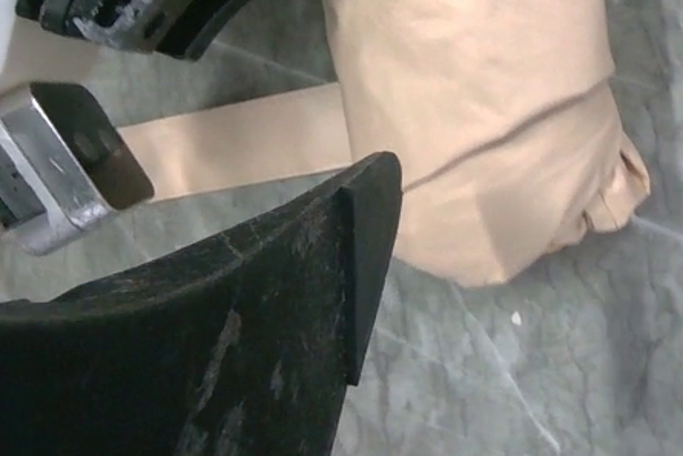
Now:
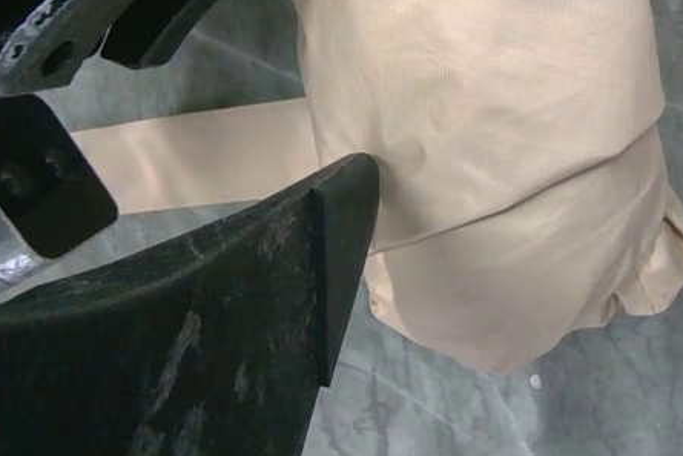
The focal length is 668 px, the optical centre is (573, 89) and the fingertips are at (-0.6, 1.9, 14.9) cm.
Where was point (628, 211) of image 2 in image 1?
[594, 142]
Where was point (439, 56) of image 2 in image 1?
[449, 20]
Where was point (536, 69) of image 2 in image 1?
[522, 29]
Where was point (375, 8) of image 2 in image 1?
out of view
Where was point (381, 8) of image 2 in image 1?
out of view
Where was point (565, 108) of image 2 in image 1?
[544, 58]
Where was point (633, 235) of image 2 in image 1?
[598, 164]
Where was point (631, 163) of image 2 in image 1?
[594, 105]
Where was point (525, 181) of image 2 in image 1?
[516, 115]
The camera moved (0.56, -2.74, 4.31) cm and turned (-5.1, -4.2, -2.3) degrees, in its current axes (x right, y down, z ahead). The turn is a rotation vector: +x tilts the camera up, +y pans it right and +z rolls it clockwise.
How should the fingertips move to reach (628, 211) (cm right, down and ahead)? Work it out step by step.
Same point in image 1: (594, 142)
Lens distortion: small
Corrected for the turn = (594, 142) rotated by (5.1, 4.2, 2.3) degrees = (642, 84)
Shift in y = 84 - 211 = -127 px
Pixels from centre = 84 - 89 = -5 px
Depth = (focal length · move down - pixels from centre · move ahead) / shift = (668 · (-2.74) - (-5) · 4.31) / (-127) = (-1830.32 - (-21.55)) / (-127) = -1808.77 / (-127) = 14.2 cm
Right of the camera = (x - centre x) · depth / focal length = (628 - 573) · 14.2 / 668 = 1.2 cm
Down from the camera = (y - centre y) · depth / focal length = (211 - 89) · 14.2 / 668 = 2.6 cm
Offset = (right, down, depth) - fingertips = (1.2, 2.6, 14.2) - (-0.6, 1.9, 14.9) = (1.8, 0.7, -0.7) cm
Between the fingers? yes
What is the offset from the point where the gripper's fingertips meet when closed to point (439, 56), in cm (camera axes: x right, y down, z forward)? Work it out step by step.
Same point in image 1: (449, 20)
Lens distortion: small
Corrected for the turn = (449, 20) rotated by (5.1, 4.2, 2.3) degrees = (502, -44)
Shift in y = -44 - 56 = -100 px
Pixels from centre = -44 - 89 = -133 px
Depth = (focal length · move down - pixels from centre · move ahead) / shift = (668 · (-2.74) - (-133) · 4.31) / (-100) = (-1830.32 - (-573.23)) / (-100) = -1257.09 / (-100) = 12.6 cm
Right of the camera = (x - centre x) · depth / focal length = (439 - 573) · 12.6 / 668 = -2.5 cm
Down from the camera = (y - centre y) · depth / focal length = (56 - 89) · 12.6 / 668 = -0.6 cm
Offset = (right, down, depth) - fingertips = (-2.5, -0.6, 12.6) - (-0.6, 1.9, 14.9) = (-1.9, -2.5, -2.3) cm
Between the fingers? no
